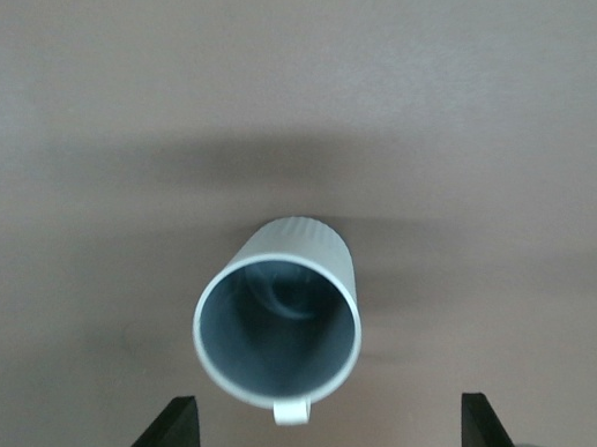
In a straight line, how far is the cup from the fingertips, in mm? Tell me briefly.
About 157 mm.

